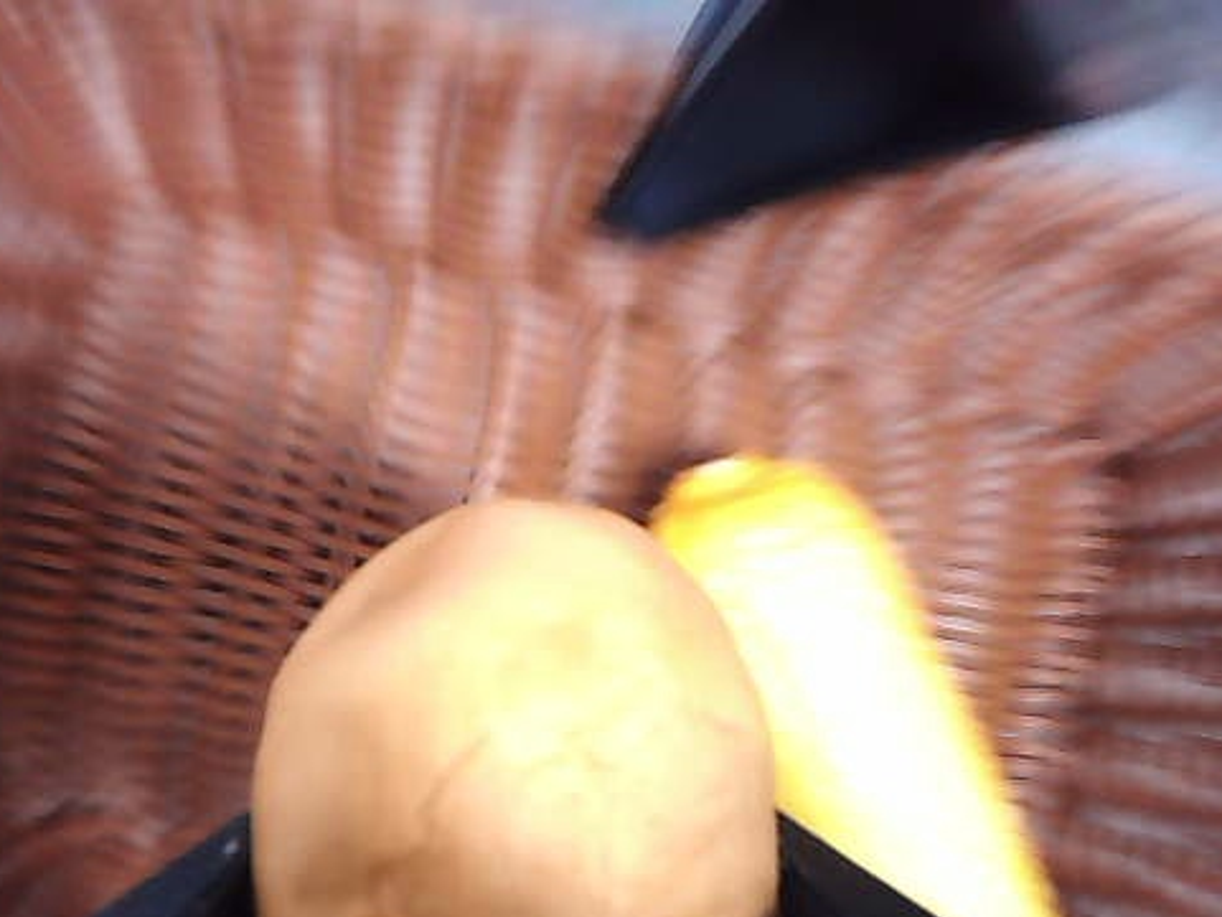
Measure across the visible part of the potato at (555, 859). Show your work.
Actual size ≈ 4.8 cm
Edge pixels: (255, 859), (776, 859)
Size in pixels = 776 − 255 = 521 px
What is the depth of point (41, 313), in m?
0.221
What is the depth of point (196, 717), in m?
0.231
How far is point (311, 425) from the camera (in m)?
0.234
